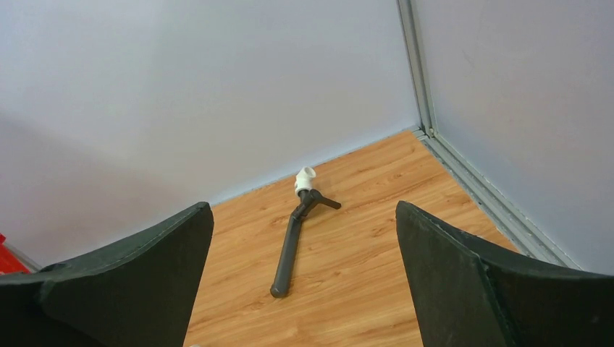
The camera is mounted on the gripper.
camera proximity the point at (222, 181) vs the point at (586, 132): point at (586, 132)
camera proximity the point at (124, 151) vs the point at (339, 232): point at (339, 232)
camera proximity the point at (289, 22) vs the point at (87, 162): point at (289, 22)
